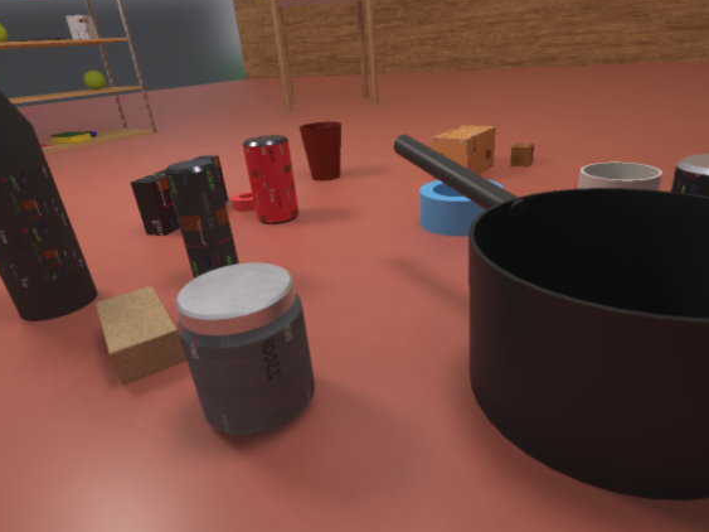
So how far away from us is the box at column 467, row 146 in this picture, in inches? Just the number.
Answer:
31.1
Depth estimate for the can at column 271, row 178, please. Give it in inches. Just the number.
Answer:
26.3
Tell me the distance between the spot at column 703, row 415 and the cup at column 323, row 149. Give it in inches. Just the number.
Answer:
30.0
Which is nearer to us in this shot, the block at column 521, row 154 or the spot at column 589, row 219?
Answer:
spot at column 589, row 219
